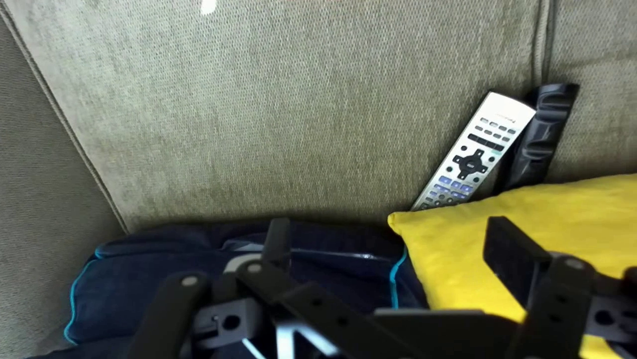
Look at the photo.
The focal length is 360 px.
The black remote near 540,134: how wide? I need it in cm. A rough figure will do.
3 cm.
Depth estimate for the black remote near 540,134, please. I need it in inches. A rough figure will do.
14 in.
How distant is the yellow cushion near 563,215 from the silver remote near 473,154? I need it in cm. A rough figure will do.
10 cm.
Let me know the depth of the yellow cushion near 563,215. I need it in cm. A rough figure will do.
34 cm.
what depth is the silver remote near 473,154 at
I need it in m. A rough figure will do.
0.37 m.
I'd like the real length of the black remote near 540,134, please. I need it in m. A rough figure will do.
0.11 m.
